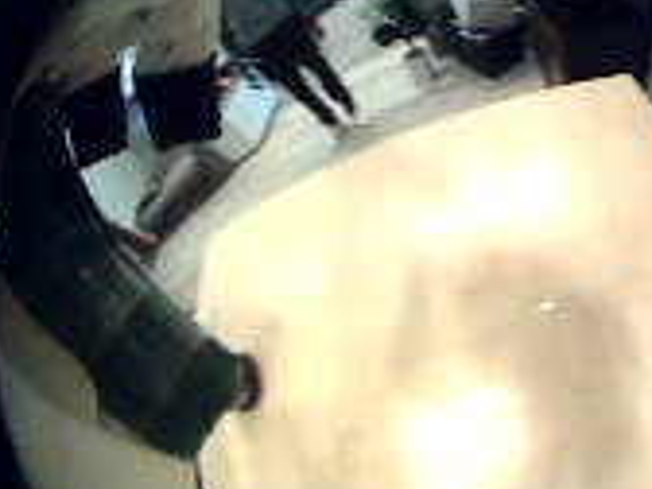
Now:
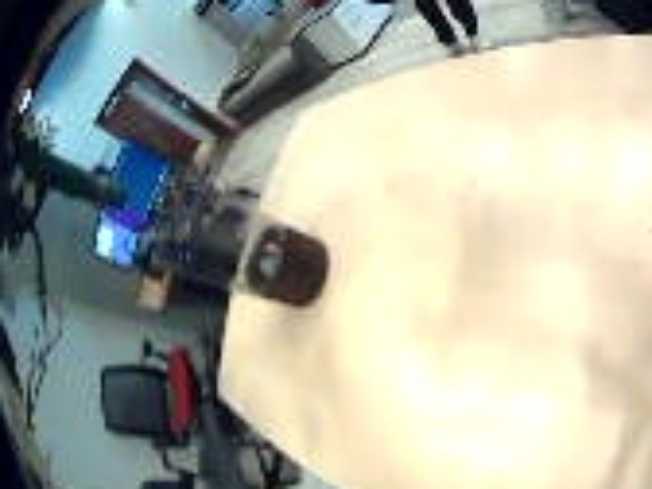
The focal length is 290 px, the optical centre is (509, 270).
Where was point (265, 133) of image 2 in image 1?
[186, 241]
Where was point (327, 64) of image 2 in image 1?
[228, 163]
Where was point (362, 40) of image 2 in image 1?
[256, 132]
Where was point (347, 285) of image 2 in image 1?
[277, 383]
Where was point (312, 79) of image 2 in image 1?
[217, 179]
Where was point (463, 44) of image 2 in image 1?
[346, 123]
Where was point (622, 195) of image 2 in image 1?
[444, 269]
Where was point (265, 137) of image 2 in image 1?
[187, 245]
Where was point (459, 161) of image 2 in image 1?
[332, 267]
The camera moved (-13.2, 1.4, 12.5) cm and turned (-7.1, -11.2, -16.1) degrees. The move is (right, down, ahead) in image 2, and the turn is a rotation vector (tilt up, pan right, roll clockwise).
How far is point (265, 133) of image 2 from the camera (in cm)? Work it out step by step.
Match in image 1: (186, 241)
Lens distortion: too large to triangulate
Depth ≈ 228.2 cm
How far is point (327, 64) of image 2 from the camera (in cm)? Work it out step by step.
Match in image 1: (228, 163)
Lens distortion: too large to triangulate
Depth ≈ 202.8 cm
